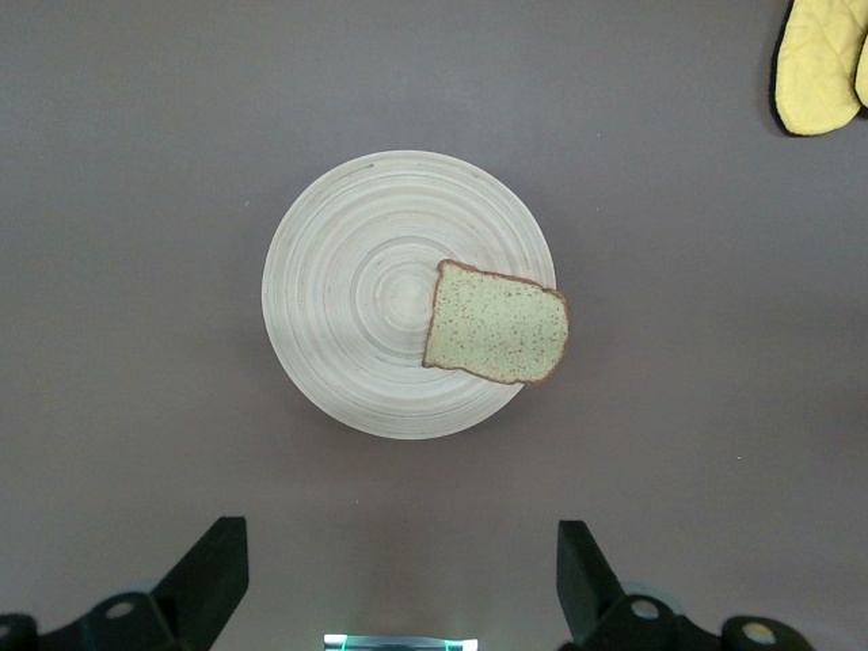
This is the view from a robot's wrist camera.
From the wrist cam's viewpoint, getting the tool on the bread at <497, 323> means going up.
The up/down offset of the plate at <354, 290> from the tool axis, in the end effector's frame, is 0.07 m up.
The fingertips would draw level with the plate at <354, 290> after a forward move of 0.40 m.
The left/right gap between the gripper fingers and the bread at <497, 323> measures 0.07 m to the right.
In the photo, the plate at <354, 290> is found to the left of the gripper.
